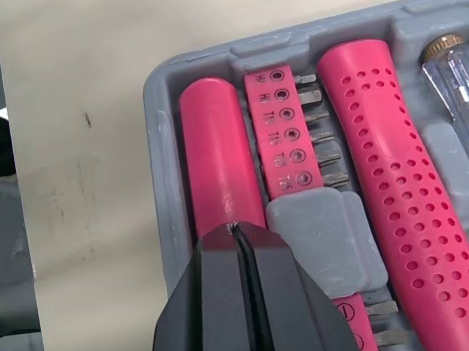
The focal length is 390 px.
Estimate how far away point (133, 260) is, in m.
0.128
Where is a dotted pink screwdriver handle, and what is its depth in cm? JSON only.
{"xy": [393, 187], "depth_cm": 11.1}
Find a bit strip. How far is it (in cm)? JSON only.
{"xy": [289, 129], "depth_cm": 12.4}
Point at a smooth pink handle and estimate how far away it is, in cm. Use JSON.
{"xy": [218, 160], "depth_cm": 11.7}
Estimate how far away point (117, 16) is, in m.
0.164
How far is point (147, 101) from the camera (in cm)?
12.9
